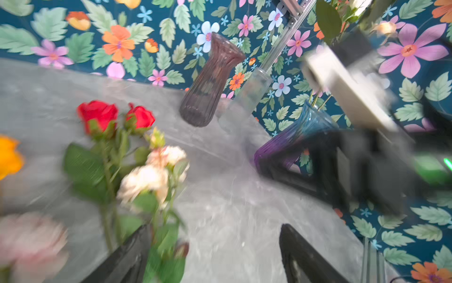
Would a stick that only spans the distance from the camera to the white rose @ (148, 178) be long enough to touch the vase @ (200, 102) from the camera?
no
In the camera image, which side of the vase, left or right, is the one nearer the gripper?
right
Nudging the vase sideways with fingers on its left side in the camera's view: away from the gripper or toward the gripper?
toward the gripper
